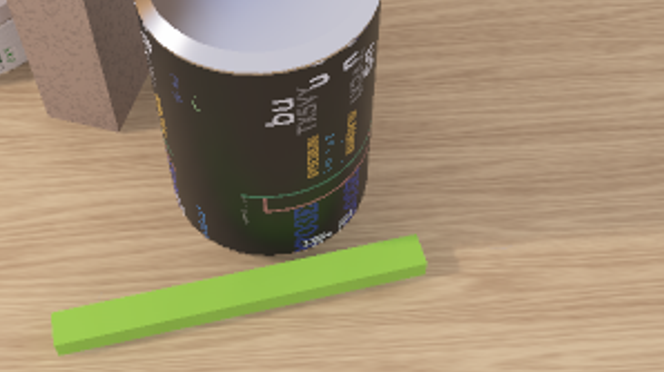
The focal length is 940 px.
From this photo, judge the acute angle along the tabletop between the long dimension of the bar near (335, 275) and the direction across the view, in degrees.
14°.
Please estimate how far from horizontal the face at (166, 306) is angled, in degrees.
0°.
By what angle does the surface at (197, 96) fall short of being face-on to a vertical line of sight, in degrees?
90°.
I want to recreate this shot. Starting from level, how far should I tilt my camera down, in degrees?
56°.
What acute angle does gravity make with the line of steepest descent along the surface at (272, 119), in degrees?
0°.
